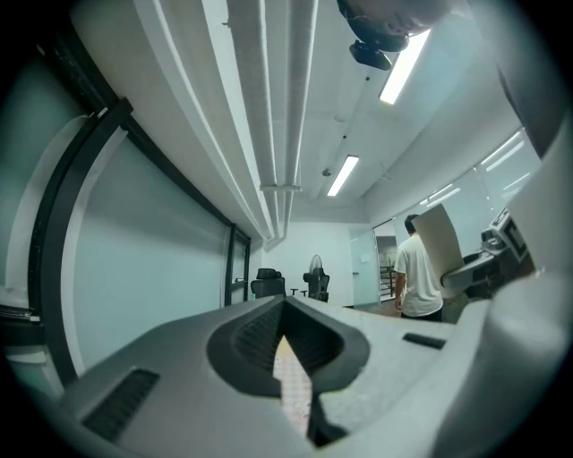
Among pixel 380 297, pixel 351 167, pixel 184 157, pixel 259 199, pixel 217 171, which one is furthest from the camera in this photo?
pixel 380 297

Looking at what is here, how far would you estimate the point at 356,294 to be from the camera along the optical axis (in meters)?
3.160

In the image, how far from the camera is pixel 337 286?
3240mm

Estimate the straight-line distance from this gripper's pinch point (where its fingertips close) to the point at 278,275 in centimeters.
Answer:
311.9

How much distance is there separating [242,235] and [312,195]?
2476 mm

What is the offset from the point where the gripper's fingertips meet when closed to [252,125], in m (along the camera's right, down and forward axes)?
(-0.205, -0.662, 0.556)

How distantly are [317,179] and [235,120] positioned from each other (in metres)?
2.729

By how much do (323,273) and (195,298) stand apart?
2697mm

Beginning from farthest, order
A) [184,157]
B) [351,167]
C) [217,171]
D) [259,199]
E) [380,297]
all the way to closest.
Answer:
[380,297] > [351,167] > [259,199] > [217,171] > [184,157]

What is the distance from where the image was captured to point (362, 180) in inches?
123.45

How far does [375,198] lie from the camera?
11.349 feet

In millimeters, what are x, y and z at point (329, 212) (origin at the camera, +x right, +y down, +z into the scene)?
(1294, -502, 3904)

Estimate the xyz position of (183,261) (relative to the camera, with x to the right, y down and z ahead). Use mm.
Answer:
(-791, 251, 883)

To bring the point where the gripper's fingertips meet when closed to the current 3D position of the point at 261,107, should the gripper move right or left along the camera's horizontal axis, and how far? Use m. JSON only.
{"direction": "left", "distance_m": 0.133}

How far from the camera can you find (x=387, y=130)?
1.737m

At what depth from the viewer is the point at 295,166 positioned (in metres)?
1.043

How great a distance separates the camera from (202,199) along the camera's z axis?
1.049 metres

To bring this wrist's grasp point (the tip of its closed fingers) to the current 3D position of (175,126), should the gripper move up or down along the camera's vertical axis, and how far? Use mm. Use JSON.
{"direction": "up", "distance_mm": 525}

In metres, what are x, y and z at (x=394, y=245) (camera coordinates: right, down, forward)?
(3.443, 0.518, 3.592)

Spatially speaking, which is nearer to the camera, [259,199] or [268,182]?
[268,182]

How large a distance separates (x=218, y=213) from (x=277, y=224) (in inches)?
49.95

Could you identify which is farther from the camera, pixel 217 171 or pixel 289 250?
pixel 289 250

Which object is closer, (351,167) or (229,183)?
(229,183)

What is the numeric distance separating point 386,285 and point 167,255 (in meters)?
4.978

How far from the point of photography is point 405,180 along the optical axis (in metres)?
2.348

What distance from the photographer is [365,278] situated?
3.281 metres

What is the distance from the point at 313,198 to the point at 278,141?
215.1cm
